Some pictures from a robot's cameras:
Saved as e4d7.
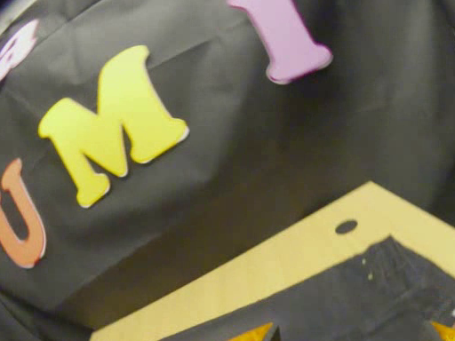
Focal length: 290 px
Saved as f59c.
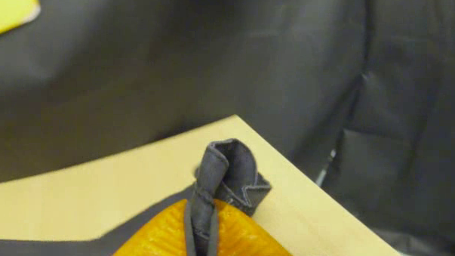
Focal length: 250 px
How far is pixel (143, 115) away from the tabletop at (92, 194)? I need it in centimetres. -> 21
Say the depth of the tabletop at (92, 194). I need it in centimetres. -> 40
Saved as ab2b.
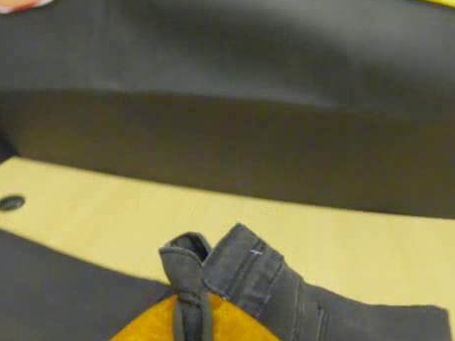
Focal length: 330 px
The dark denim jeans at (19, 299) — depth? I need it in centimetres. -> 27
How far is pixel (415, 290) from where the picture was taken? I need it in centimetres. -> 34
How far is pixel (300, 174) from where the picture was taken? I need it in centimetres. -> 48
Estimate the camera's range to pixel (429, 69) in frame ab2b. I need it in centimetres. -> 34
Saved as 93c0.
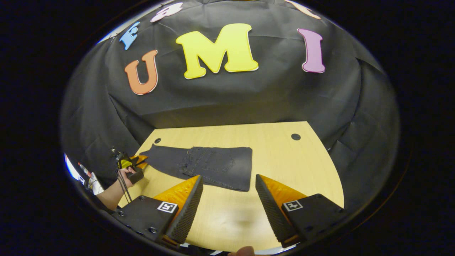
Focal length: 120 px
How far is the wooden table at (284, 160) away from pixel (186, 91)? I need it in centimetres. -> 63
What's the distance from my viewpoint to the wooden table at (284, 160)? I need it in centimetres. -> 46
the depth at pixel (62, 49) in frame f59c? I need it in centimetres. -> 31
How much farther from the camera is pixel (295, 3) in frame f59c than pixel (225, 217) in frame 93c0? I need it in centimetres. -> 20
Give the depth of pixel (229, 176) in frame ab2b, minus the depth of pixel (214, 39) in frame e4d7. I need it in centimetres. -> -11
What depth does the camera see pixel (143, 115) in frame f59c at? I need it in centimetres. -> 47
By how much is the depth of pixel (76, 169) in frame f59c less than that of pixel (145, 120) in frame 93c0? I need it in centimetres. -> 27
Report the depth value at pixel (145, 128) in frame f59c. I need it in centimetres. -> 50
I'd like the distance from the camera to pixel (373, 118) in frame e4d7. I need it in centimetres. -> 65
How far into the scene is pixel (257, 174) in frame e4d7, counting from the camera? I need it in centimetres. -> 66
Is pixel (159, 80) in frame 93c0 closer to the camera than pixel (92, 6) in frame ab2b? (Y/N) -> N.
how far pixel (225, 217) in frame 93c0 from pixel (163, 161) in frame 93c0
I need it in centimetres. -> 43
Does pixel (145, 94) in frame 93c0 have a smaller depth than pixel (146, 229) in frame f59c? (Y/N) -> N.
